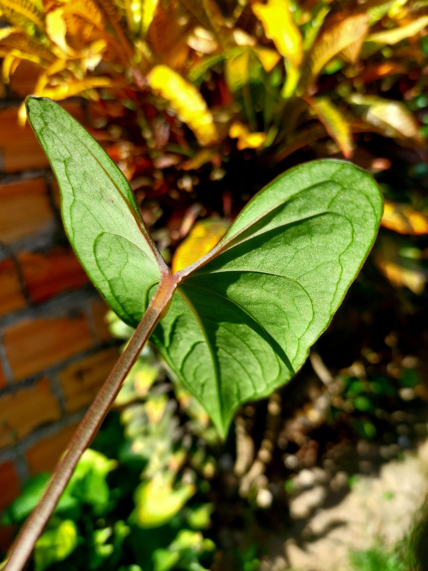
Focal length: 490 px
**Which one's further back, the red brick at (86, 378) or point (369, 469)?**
point (369, 469)

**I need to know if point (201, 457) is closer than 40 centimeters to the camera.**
nope

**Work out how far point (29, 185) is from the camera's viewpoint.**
about 61.3 centimeters

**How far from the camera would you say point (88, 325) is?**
about 70.9 centimeters

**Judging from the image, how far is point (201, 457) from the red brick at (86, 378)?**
about 20.3 centimeters

